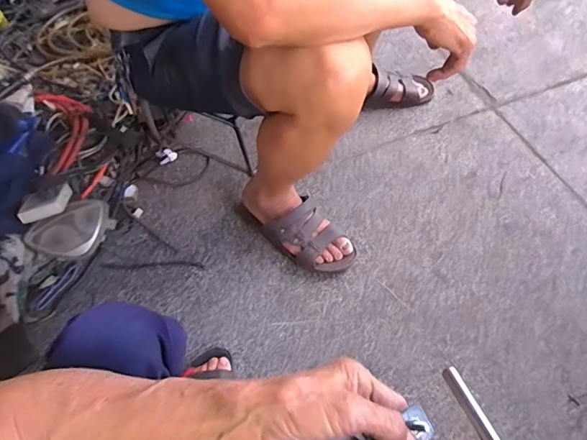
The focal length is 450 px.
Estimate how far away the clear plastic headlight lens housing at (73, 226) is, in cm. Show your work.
Edge pixels: (29, 247), (108, 205)
Physical size ≈ 18.9 cm
Size in pixels = √((108 - 29)² + (247 - 205)²) = 89 px
Depth = focal length × physical size / size in pixels = 450 × 18.9 / 89 = 95.6 cm
